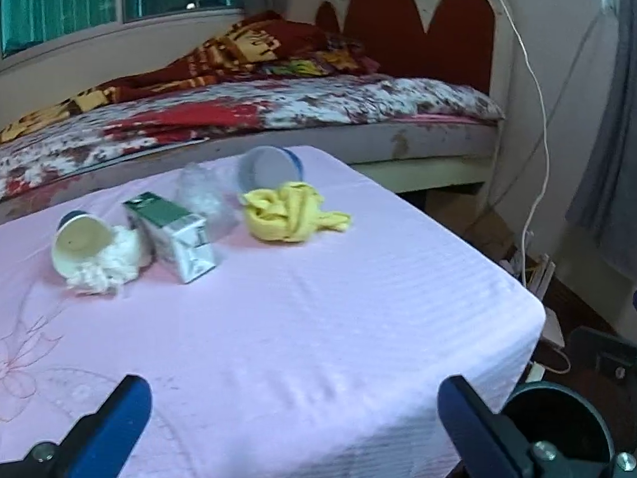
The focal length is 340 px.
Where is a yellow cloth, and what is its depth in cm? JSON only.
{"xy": [287, 213], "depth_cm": 33.7}
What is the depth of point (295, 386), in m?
0.221
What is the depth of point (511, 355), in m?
0.241
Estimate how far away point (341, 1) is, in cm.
137.3
